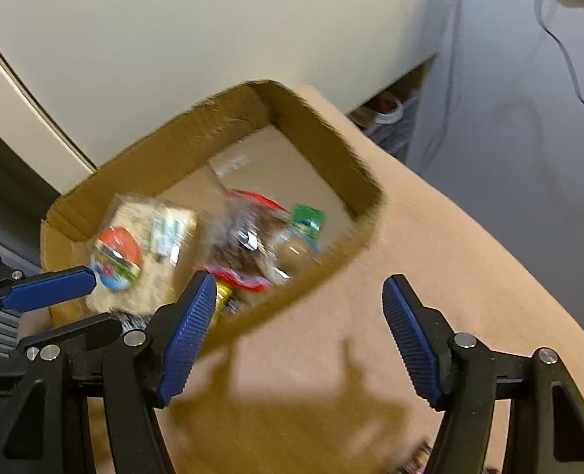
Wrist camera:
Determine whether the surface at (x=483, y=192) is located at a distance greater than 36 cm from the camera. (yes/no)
yes

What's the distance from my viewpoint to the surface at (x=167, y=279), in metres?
0.220

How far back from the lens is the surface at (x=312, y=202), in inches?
10.4

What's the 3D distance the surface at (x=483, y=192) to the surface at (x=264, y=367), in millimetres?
755

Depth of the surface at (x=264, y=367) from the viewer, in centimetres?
21.6

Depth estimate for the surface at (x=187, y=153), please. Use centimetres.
28.0

